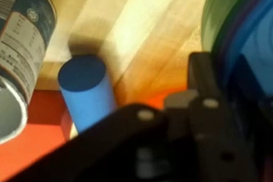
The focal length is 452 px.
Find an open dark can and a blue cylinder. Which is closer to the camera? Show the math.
Open dark can: pixel (4, 29), depth ≈ 27.4 cm
Blue cylinder: pixel (87, 89), depth ≈ 33.0 cm
Depths: 27.4 < 33.0
Closer: open dark can
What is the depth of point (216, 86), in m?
0.138
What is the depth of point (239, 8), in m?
0.150
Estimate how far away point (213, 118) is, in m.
0.118
